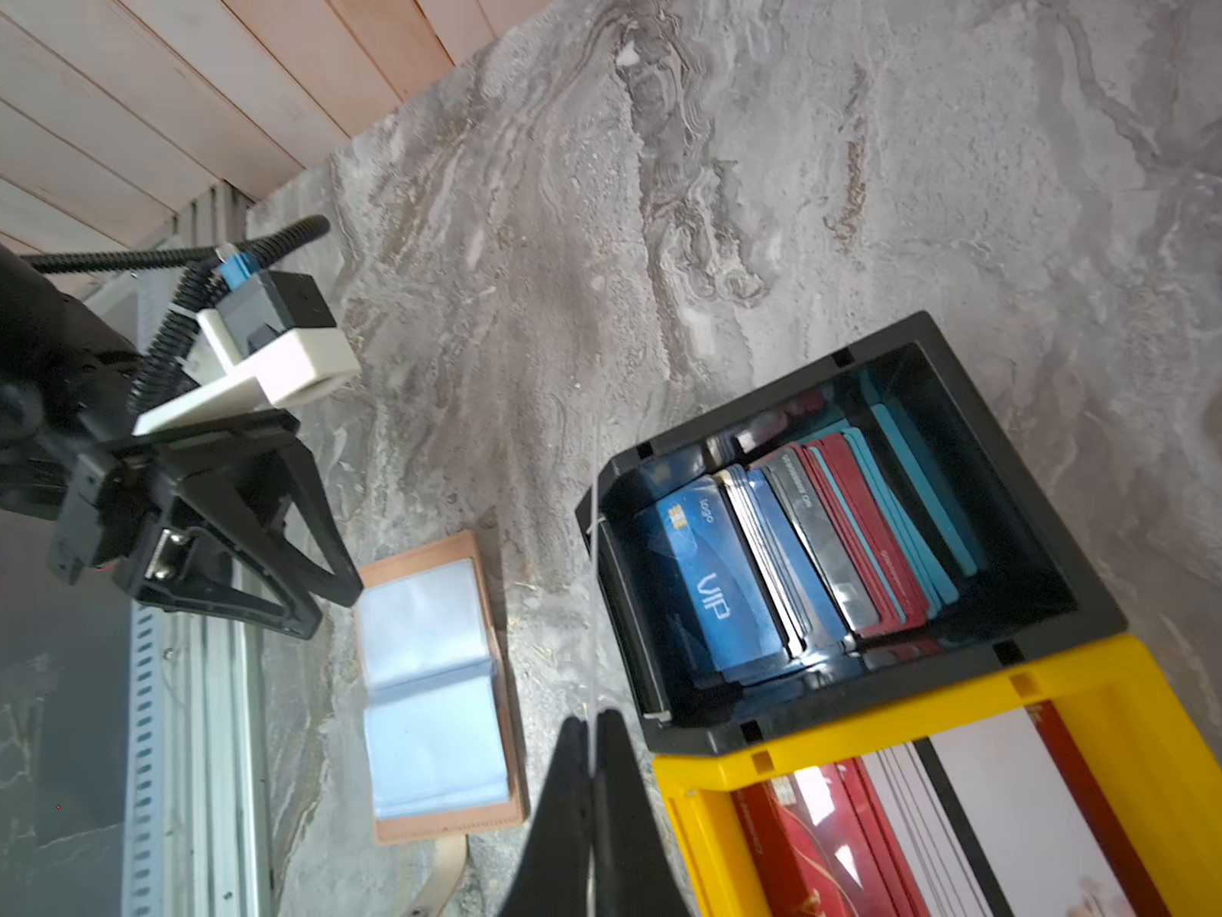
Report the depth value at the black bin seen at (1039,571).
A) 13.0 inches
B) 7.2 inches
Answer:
B
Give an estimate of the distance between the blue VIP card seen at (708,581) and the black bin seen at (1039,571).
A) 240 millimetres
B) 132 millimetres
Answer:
B
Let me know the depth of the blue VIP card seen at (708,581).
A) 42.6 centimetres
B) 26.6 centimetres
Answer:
B
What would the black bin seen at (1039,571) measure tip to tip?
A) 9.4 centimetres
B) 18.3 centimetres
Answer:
B
